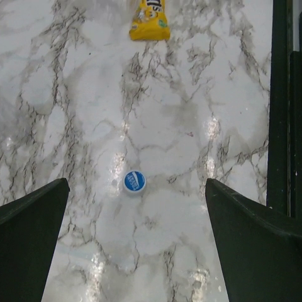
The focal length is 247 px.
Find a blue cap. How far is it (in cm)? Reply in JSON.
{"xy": [134, 182], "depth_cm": 29.7}
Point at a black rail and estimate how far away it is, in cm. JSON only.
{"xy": [280, 126], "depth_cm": 35.3}
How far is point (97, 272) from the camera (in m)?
0.28
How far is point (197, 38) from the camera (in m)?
0.39
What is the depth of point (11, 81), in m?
0.35
